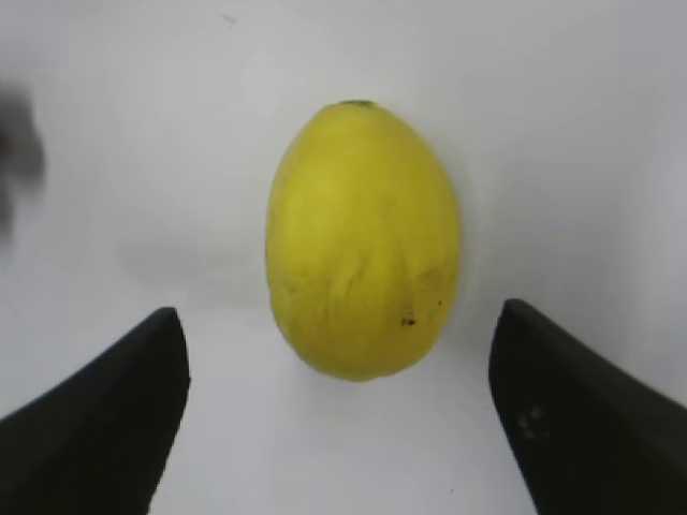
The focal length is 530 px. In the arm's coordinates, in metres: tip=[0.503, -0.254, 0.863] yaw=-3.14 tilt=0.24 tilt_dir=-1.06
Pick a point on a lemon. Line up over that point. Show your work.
Lemon: at (362, 241)
Going straight down, the gripper lands at: (342, 340)
Gap right in the picture: about 0.004 m
Gap up in the picture: about 0.024 m
Picture right, in the arm's axes = (cos(yaw), sin(yaw)) = (cos(-3.14), sin(-3.14)) = (-1.000, -0.002)
Picture up, in the arm's axes = (-sin(yaw), cos(yaw)) = (0.002, -1.000)
Move = gap right * picture right + gap up * picture up = 0.004 * (-1.000, -0.002) + 0.024 * (0.002, -1.000) = (-0.004, -0.024) m
Goal = tip + move = (0.503, -0.254) + (-0.004, -0.024) = (0.499, -0.278) m
Length of the move = sqrt((-0.004)^2 + (-0.024)^2) = 0.024 m
Lined up to begin with (within 0.02 m)? 0.024 >= 0.02, so no
